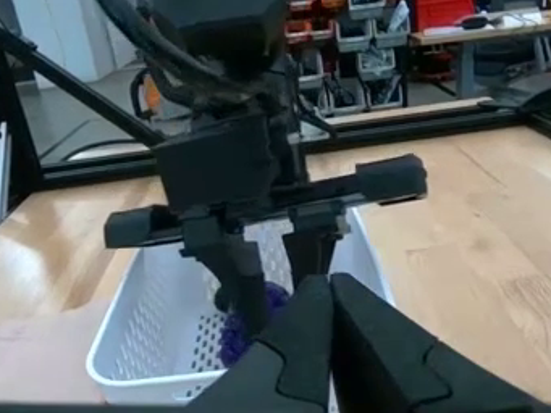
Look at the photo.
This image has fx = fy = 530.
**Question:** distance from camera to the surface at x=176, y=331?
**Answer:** 38.1 centimetres.

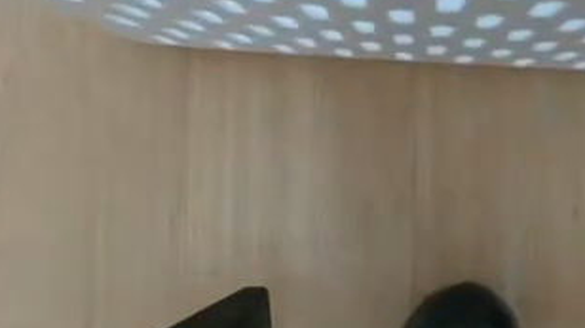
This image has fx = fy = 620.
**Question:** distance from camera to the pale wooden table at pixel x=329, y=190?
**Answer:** 12.3 centimetres.

